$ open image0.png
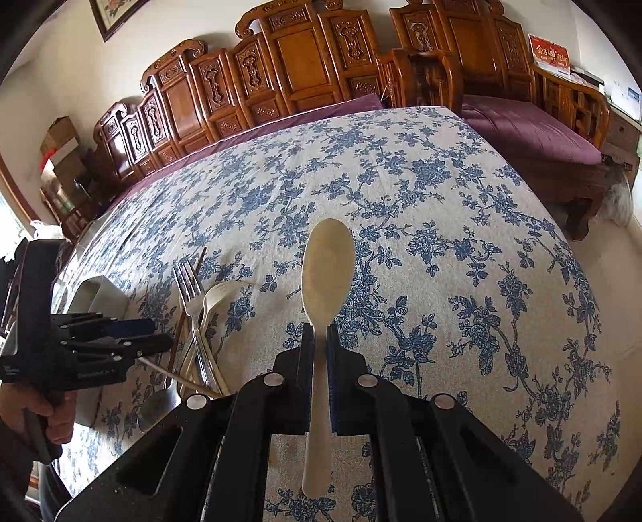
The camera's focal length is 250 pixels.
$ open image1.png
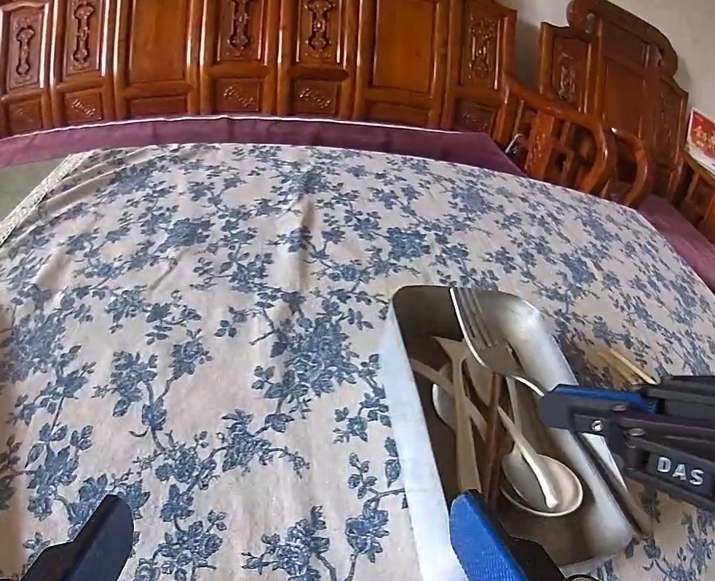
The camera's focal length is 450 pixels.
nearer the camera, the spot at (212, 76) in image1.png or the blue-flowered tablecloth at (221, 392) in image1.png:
The blue-flowered tablecloth at (221, 392) in image1.png.
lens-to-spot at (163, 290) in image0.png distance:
10.3 in.
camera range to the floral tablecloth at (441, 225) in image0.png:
8.1 in.
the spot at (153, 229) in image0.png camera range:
15.2 in.
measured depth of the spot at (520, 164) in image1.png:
46.5 in.
